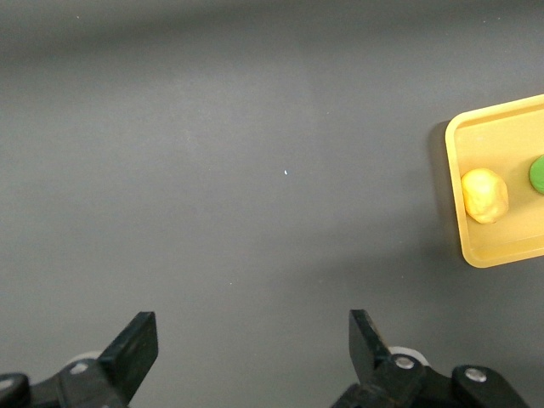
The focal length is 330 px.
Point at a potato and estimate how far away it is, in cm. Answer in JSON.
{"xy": [484, 195], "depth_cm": 51.4}
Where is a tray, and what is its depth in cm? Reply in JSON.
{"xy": [477, 255], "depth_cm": 55.3}
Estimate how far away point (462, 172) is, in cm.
54.9
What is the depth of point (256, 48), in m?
0.528
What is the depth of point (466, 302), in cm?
57.5
